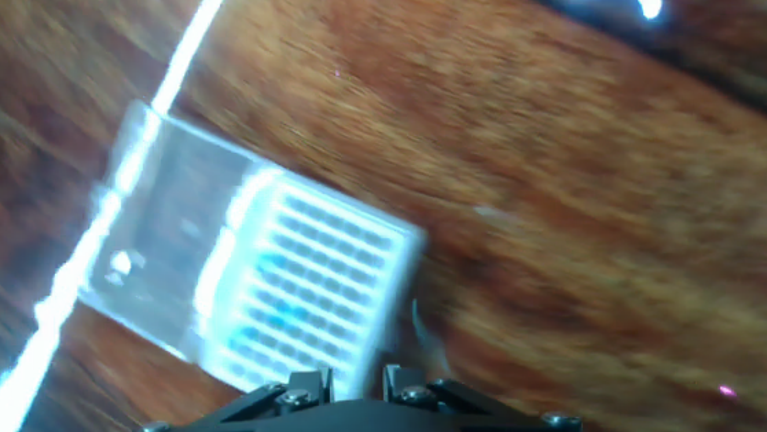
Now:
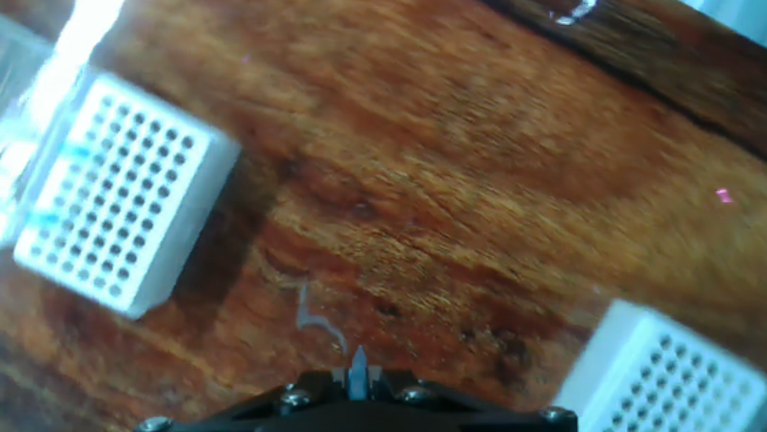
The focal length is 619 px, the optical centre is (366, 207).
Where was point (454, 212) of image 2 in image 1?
[677, 325]
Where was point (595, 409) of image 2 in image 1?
out of view
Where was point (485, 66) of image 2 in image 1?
[710, 153]
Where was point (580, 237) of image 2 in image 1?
out of view
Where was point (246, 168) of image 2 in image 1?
[427, 267]
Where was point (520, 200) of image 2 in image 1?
[755, 311]
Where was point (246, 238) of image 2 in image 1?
[431, 347]
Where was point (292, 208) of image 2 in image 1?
[482, 315]
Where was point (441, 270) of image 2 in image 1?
[665, 392]
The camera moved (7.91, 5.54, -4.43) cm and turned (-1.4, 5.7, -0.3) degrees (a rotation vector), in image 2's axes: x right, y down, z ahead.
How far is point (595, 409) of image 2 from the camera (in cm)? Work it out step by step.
Same point in image 1: out of view, so can't triangulate
Depth by eye ≈ 36.0 cm
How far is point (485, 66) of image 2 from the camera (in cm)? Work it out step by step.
Same point in image 1: (710, 153)
Lens distortion: small
Without the rotation = (710, 153) rotated by (1.4, -5.7, 0.3) degrees = (634, 142)
Shift in x = 634 − 485 = 149 px
Pixels from centre = 634 − 366 = 268 px
Depth = (focal length × move right − pixels from centre × move ahead) / shift = (619 × 7.91 − 268 × (-4.43)) / 149 = (4896.29 − (-1187.24)) / 149 = 6083.53 / 149 = 40.8 cm
